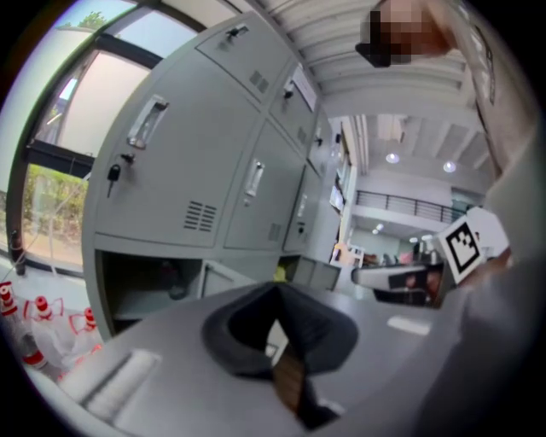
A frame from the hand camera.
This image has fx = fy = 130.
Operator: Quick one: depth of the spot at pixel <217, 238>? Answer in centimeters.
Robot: 31
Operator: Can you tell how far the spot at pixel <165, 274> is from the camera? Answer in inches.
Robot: 15
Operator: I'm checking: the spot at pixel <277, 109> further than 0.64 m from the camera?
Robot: No
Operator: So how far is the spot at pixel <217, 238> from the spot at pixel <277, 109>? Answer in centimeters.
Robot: 47
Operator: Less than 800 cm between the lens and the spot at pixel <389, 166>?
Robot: Yes
